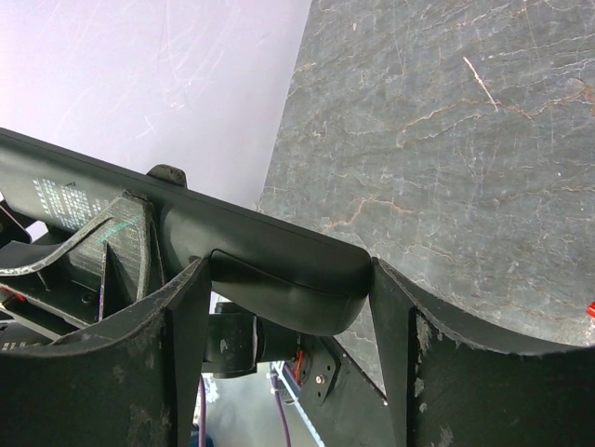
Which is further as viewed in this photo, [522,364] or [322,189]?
[322,189]

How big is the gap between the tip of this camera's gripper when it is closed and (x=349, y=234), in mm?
305

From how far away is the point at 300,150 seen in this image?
0.569 m

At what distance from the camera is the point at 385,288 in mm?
122

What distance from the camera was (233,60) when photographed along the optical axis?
24.93 inches

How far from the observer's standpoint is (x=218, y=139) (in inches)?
26.56

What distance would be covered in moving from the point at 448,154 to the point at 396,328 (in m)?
0.269

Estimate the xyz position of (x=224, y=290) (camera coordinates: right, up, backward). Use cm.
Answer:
(-2.9, -2.7, -14.9)

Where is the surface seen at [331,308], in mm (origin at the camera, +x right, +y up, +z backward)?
(13, -31, -135)

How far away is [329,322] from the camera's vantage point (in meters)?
0.138

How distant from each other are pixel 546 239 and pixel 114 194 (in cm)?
27.6

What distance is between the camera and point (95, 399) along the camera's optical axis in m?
0.059

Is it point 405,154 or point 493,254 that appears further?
point 405,154

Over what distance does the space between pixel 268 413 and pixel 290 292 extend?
20.17 inches

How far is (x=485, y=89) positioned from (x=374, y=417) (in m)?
0.334

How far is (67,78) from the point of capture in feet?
1.786

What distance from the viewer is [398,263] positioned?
14.74 inches

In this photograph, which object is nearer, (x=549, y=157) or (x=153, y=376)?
(x=153, y=376)

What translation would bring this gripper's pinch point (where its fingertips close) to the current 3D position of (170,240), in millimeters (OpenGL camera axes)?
(-49, 11, 0)

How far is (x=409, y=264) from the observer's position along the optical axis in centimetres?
36.1

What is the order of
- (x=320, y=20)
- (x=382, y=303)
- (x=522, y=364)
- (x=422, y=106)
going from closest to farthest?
(x=522, y=364), (x=382, y=303), (x=422, y=106), (x=320, y=20)

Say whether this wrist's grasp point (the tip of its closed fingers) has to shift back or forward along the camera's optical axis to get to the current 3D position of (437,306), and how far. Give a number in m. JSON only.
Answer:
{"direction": "back", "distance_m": 0.054}

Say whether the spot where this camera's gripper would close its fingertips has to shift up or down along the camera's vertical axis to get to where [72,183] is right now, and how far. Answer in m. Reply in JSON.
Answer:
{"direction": "up", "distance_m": 0.035}

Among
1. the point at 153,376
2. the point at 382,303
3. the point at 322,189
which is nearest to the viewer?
the point at 153,376

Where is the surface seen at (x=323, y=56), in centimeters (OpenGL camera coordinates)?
(4.1, 25.0, -54.1)

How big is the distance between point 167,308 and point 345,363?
1.215 ft

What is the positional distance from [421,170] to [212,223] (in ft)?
0.900
